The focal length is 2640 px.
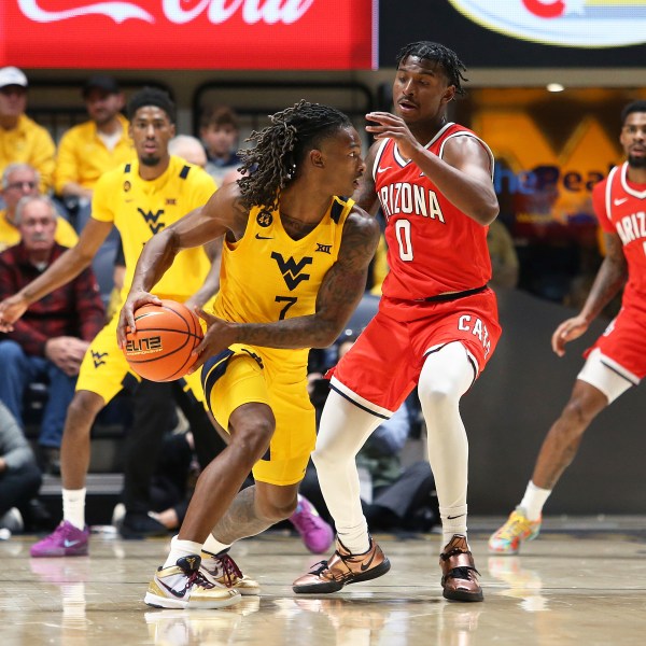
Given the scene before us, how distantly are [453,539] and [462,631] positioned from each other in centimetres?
147

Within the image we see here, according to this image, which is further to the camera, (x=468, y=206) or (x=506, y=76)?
(x=506, y=76)

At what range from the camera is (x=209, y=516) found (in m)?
8.73

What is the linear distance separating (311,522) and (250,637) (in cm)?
522

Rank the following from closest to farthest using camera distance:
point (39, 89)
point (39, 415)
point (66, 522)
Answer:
point (66, 522)
point (39, 415)
point (39, 89)

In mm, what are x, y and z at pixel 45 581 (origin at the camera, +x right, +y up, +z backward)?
(-1129, -1055, -10758)

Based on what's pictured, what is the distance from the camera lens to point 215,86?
19437 mm

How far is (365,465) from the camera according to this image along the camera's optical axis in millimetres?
15336

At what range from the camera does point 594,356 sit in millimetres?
13500

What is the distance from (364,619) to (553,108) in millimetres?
10528

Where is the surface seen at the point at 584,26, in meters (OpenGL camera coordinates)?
(1.59, 1.81, -16.09)

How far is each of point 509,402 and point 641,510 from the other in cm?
111

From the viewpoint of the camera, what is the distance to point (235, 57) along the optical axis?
54.4 ft

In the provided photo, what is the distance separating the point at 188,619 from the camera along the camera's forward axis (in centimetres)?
853

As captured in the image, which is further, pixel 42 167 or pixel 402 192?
pixel 42 167

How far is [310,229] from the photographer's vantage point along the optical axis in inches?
379

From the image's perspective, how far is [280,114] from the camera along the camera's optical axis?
977 cm

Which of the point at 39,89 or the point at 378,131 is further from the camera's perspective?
the point at 39,89

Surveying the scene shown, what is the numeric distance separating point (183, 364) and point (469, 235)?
60.7 inches

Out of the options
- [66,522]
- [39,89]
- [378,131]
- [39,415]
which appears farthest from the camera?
[39,89]

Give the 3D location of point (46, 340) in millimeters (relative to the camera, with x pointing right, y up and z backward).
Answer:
(-1647, -106, -15750)

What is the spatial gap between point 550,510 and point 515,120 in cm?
348

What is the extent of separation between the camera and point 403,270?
33.6 ft
